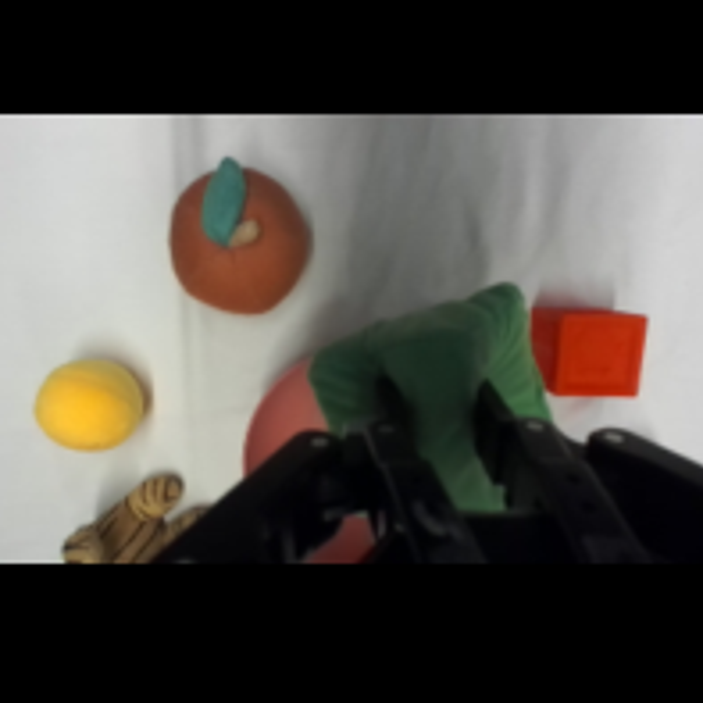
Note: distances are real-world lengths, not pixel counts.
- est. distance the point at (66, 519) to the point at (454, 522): 412 millimeters
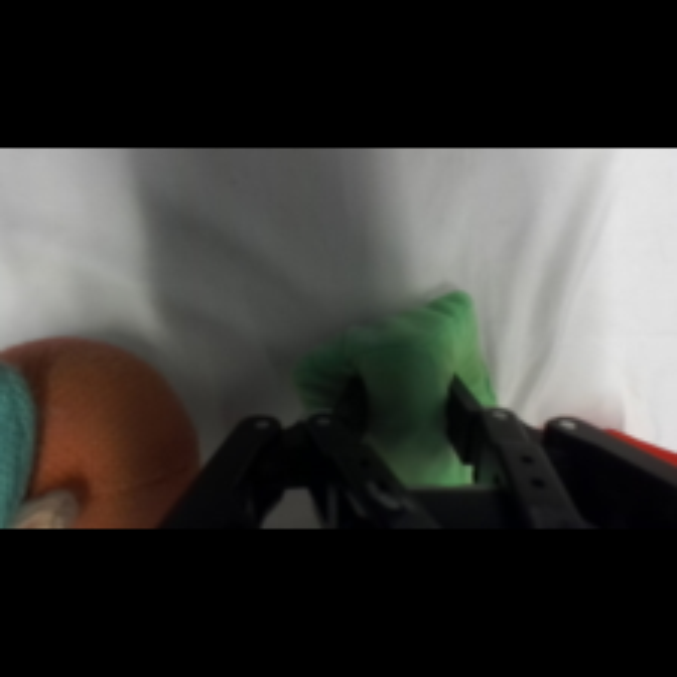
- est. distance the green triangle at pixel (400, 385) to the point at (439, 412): 19 millimeters
